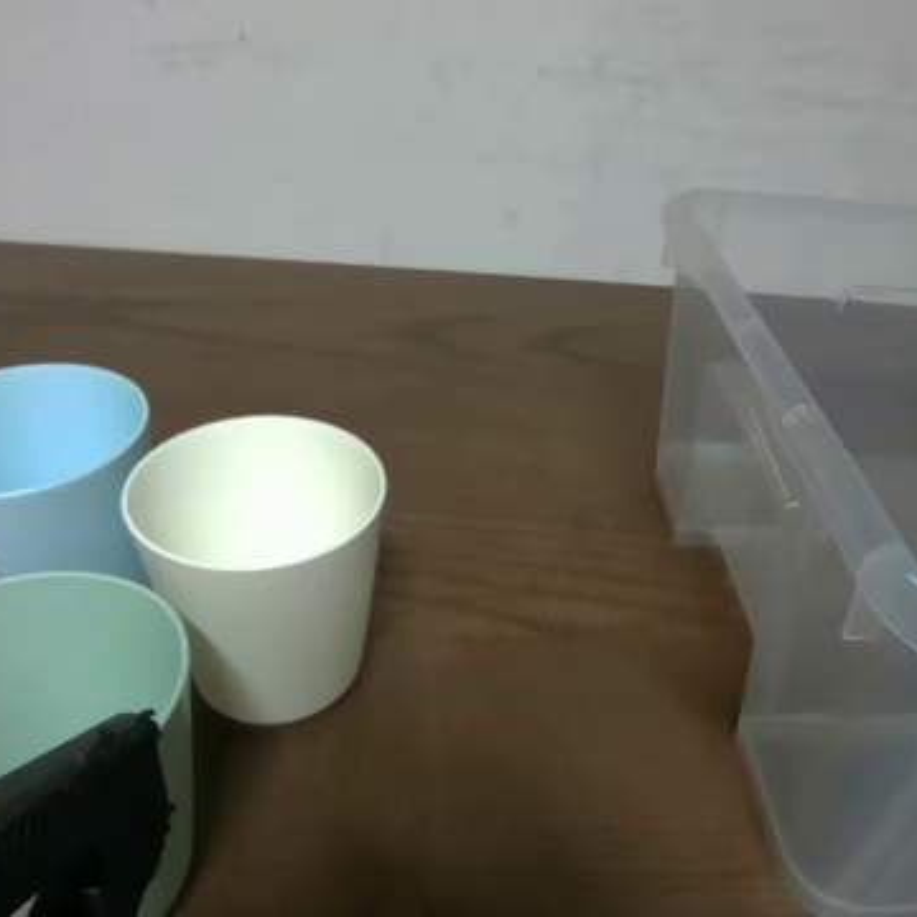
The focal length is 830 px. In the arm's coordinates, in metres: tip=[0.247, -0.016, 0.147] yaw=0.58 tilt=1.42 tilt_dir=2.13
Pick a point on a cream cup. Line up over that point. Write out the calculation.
Cream cup: at (253, 574)
Where the gripper would land: below the picture
Error right in the picture ≈ -0.070 m
Error up in the picture ≈ 0.110 m
Picture right, in the arm's axes = (cos(yaw), sin(yaw)) = (cos(0.58), sin(0.58)) = (0.836, 0.548)
Picture up, in the arm's axes = (-sin(yaw), cos(yaw)) = (-0.548, 0.836)
Move = error right * picture right + error up * picture up = -0.070 * (0.836, 0.548) + 0.110 * (-0.548, 0.836) = (-0.119, 0.054) m
New position = tip + move = (0.247, -0.016) + (-0.119, 0.054) = (0.128, 0.038) m
Distance to move = sqrt((-0.119)^2 + 0.054^2) = 0.131 m
Lined up to begin with (within 0.02 m)? 0.131 >= 0.02, so no
